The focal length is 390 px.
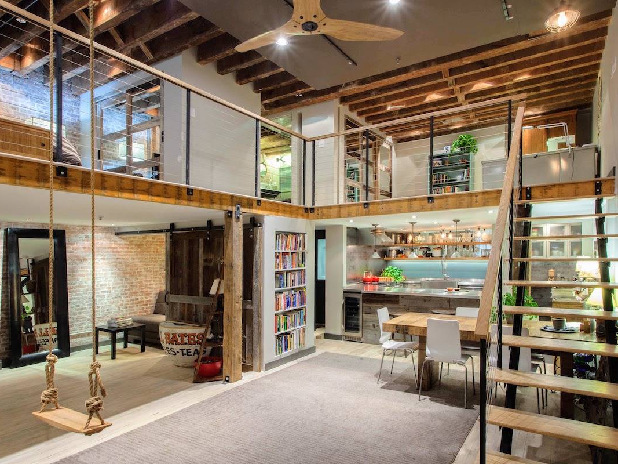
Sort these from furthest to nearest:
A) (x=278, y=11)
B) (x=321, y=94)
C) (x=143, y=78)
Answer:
(x=321, y=94) > (x=143, y=78) > (x=278, y=11)

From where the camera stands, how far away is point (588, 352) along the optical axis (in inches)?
103

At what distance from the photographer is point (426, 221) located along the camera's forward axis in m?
7.47

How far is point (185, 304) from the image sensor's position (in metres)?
6.24

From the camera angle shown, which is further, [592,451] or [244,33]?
[244,33]

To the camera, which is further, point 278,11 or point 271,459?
point 278,11

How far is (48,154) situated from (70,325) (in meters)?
4.41

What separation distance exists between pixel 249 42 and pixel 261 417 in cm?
370

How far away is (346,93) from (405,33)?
7.96 ft

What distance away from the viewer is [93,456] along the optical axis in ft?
10.2

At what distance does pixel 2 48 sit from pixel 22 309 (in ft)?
12.6

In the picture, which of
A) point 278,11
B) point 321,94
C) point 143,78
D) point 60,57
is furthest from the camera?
point 321,94

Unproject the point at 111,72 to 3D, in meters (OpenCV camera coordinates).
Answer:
(-3.32, -2.67, 6.44)

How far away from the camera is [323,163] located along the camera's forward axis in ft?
25.5

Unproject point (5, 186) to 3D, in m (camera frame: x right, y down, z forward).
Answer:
(-2.34, -0.35, 2.93)

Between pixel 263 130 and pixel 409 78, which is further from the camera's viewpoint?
pixel 263 130

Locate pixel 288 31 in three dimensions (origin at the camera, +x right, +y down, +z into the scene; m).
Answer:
(-0.19, -1.85, 3.59)

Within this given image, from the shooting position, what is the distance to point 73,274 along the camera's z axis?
21.6 feet

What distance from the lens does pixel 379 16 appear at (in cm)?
441

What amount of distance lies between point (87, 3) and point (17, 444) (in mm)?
4753

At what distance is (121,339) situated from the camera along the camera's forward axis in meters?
7.46

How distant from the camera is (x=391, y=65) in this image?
18.1 feet

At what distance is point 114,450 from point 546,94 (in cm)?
848
